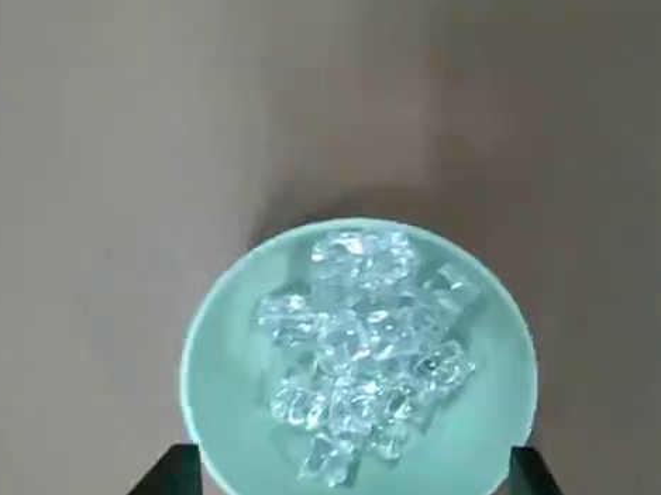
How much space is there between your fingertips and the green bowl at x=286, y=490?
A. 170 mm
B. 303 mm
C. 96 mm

C.

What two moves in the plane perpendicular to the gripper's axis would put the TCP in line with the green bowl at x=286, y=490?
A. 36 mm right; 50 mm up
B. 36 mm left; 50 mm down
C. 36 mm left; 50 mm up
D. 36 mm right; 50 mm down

B.

